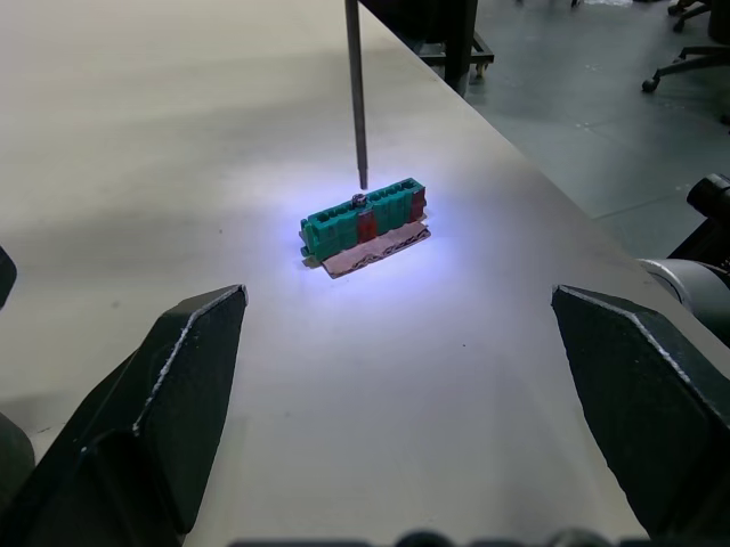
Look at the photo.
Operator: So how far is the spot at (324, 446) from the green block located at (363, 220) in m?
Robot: 0.073
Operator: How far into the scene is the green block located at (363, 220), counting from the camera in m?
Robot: 0.150
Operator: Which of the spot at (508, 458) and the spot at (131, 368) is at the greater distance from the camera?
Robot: spot at (508, 458)
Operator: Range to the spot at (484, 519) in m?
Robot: 0.095
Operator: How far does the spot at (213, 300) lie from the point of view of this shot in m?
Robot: 0.086
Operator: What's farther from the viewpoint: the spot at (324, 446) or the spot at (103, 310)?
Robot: spot at (103, 310)
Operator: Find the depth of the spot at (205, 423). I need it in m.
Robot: 0.076
